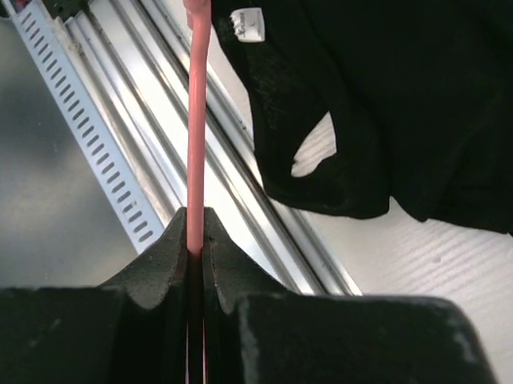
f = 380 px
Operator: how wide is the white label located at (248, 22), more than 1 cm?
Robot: yes
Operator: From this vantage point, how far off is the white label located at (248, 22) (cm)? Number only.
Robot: 26
